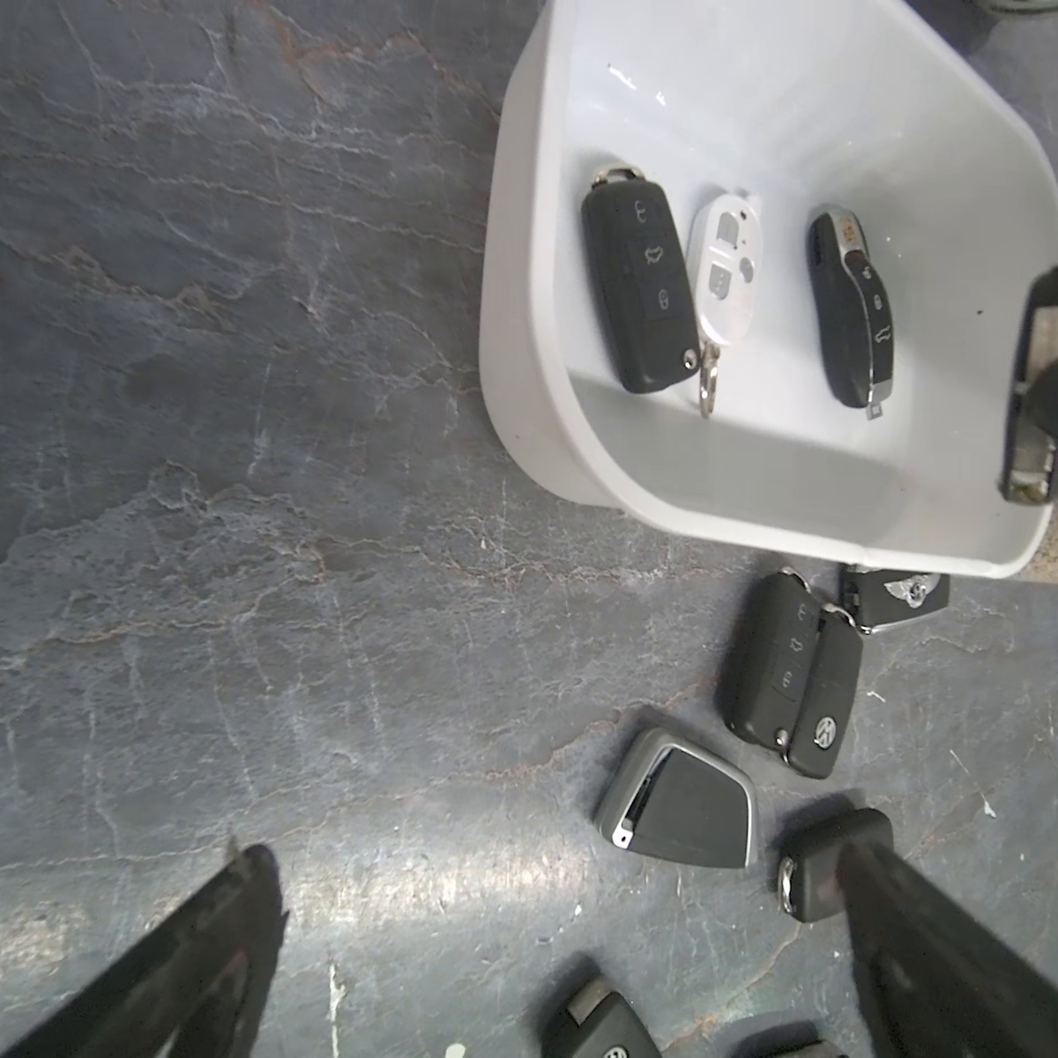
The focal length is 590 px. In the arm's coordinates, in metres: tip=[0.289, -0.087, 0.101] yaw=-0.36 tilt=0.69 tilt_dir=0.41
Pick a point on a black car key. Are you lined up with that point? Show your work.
Black car key: at (639, 273)
Going straight down, the gripper lands at: (397, 713)
Error right in the picture: about 0.074 m
Error up in the picture: about 0.129 m
Picture right, in the arm's axes = (cos(yaw), sin(yaw)) = (cos(-0.36), sin(-0.36)) = (0.936, -0.352)
Picture up, in the arm's axes = (-sin(yaw), cos(yaw)) = (0.352, 0.936)
Move = error right * picture right + error up * picture up = 0.074 * (0.936, -0.352) + 0.129 * (0.352, 0.936) = (0.115, 0.095) m
New position = tip + move = (0.289, -0.087) + (0.115, 0.095) = (0.404, 0.008) m
Distance to move = sqrt(0.115^2 + 0.095^2) = 0.149 m
Lined up (within 0.02 m)? 0.149 >= 0.02, so no
